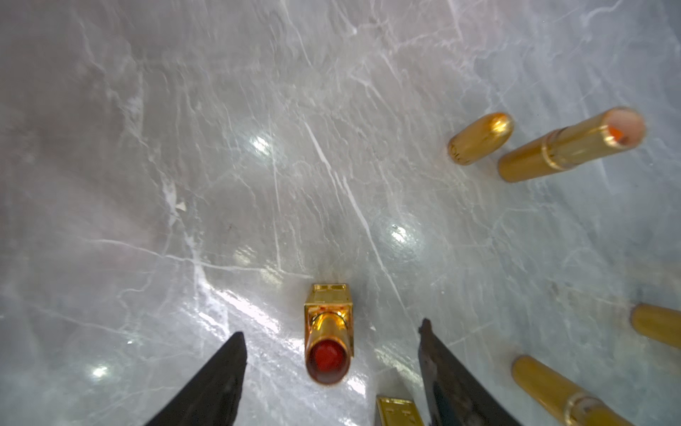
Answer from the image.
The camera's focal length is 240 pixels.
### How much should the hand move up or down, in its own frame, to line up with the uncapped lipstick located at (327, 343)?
Up: 0.7 cm

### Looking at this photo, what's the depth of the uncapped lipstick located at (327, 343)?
8.8 cm

